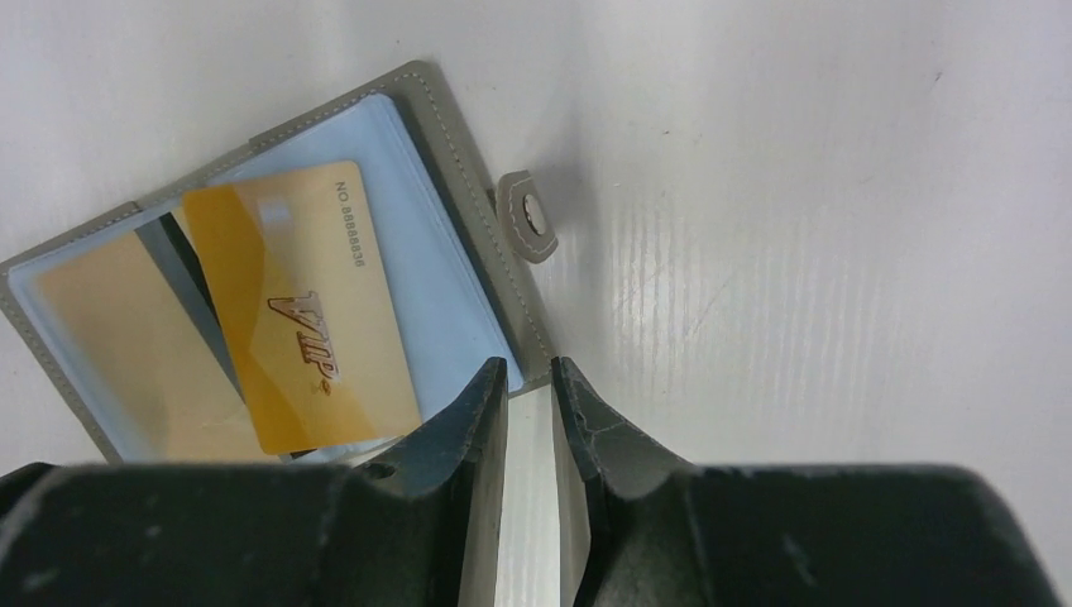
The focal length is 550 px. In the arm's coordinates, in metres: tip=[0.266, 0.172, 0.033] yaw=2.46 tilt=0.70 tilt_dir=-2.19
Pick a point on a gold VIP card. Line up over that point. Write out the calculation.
Gold VIP card: at (281, 226)
Going straight down, the gripper lands at: (532, 341)
Gap right in the image ≈ -0.074 m
Gap up in the image ≈ 0.036 m
Image right, in the arm's axes = (cos(yaw), sin(yaw)) = (cos(2.46), sin(2.46)) = (-0.777, 0.630)
Image up, in the arm's axes = (-sin(yaw), cos(yaw)) = (-0.630, -0.777)
Move = gap right × image right + gap up × image up = -0.074 × (-0.777, 0.630) + 0.036 × (-0.630, -0.777) = (0.035, -0.075) m
Target = tip + move = (0.266, 0.172) + (0.035, -0.075) = (0.301, 0.097) m
Length of the move = √(0.035² + (-0.075)²) = 0.083 m
Lined up before moving (within 0.02 m)? 0.083 ≥ 0.02, so no
